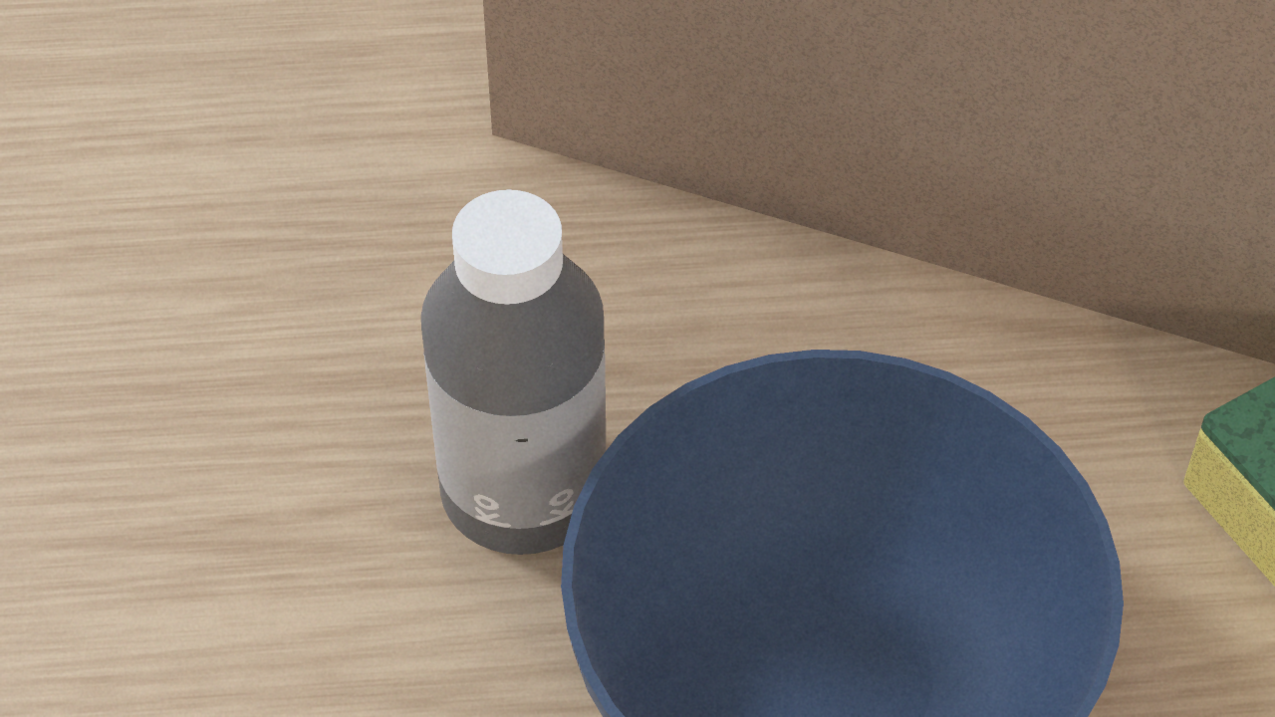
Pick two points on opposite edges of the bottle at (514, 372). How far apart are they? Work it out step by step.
Actual span ≈ 5.1 cm
Edges: (426, 374), (604, 370)
Span in the image = √((604 - 426)² + (374 - 370)²) = 178 px
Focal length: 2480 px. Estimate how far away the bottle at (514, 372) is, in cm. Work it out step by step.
Distance from the camera = focal length · actual span / span in the image = 2480 · 5.1 / 178 = 71.1 cm
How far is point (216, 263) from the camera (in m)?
0.831
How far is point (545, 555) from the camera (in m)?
0.763
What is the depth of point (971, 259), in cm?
82.3
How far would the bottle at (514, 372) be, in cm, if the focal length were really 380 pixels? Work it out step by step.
Distance from the camera = focal length · actual span / span in the image = 380 · 5.1 / 178 = 10.9 cm
